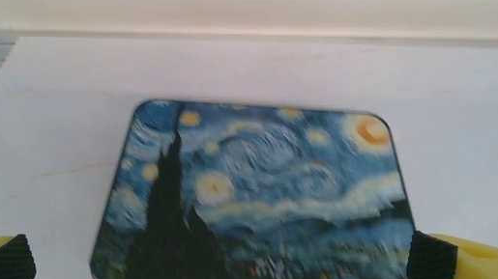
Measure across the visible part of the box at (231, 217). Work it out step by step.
Physical span ~ 16.8 cm
Opposite edges: (106, 210), (413, 229)
Span in pixels = sqrt((413 - 106)**2 + (229 - 210)**2) = 308 px
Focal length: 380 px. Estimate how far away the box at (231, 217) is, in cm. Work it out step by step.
Depth = focal length * physical span / span in pixels = 380 * 16.8 / 308 = 20.7 cm
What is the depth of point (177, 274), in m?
0.19
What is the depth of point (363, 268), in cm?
19.1
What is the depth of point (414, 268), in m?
0.09
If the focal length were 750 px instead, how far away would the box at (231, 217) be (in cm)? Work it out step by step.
Depth = focal length * physical span / span in pixels = 750 * 16.8 / 308 = 40.9 cm
